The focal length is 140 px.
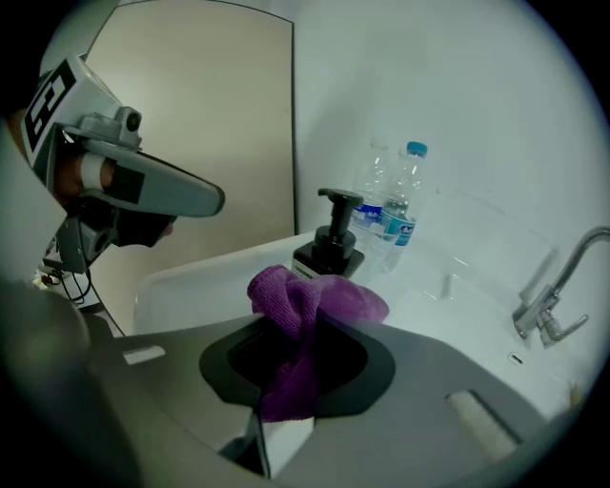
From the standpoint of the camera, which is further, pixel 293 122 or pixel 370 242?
pixel 293 122

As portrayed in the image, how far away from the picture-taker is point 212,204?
3.59 inches

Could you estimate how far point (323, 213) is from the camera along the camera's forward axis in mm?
535

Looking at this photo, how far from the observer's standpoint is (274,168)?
52.9cm

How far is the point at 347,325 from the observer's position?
7.6cm

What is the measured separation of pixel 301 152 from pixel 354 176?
0.877ft

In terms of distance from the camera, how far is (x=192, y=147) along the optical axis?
0.360 meters

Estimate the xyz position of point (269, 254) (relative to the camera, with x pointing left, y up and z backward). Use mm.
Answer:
(62, -23, -249)

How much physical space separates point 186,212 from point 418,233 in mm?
423

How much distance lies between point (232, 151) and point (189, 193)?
49.7 cm

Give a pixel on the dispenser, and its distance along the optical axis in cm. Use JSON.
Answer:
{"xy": [332, 244], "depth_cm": 14.7}

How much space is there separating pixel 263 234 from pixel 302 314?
52.9 cm

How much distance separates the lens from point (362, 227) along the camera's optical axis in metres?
0.249

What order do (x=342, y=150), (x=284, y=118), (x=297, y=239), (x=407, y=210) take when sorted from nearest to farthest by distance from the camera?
(x=407, y=210)
(x=297, y=239)
(x=342, y=150)
(x=284, y=118)

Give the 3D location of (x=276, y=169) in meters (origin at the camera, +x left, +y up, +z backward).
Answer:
(0.110, 0.288, -0.536)

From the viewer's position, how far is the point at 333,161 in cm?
44.3

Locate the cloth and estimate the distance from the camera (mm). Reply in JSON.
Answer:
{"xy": [310, 306], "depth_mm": 90}

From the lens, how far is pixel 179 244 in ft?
1.366

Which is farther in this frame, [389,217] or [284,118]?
[284,118]
